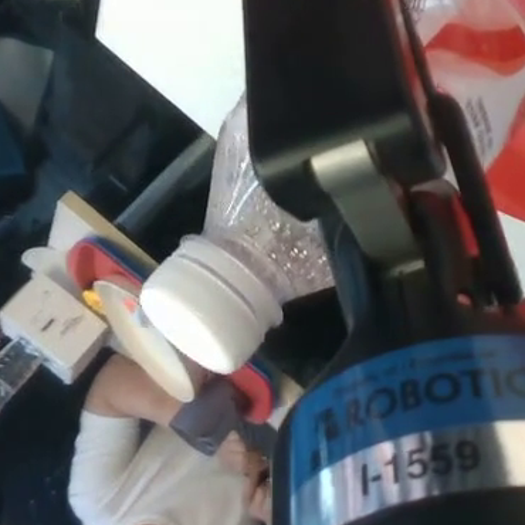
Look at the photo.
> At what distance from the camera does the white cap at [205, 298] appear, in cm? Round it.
The white cap at [205, 298] sits about 21 centimeters away.
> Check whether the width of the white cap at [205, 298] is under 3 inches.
Yes.
